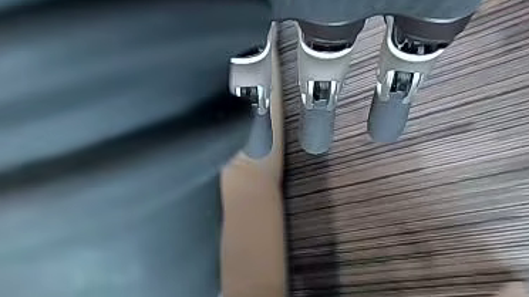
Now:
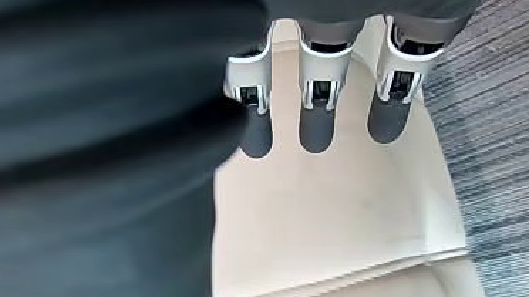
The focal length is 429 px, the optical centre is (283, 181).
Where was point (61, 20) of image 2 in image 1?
on the gripper
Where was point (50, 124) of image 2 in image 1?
on the gripper
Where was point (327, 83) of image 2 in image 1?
on the gripper
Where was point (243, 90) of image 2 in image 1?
on the gripper
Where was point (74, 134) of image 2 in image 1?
on the gripper
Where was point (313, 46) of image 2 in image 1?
on the gripper
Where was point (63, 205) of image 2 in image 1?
on the gripper
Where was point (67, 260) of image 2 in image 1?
on the gripper
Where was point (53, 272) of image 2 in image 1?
on the gripper
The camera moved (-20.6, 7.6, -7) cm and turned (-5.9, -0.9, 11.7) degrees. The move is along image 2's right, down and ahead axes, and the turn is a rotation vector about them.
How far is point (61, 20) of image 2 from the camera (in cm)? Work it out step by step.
In image 1: it moves with the camera, so can't triangulate
Depth by eye ≈ 4.3 cm
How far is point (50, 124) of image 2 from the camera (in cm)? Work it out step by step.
In image 1: it moves with the camera, so can't triangulate
Depth by eye ≈ 4.8 cm
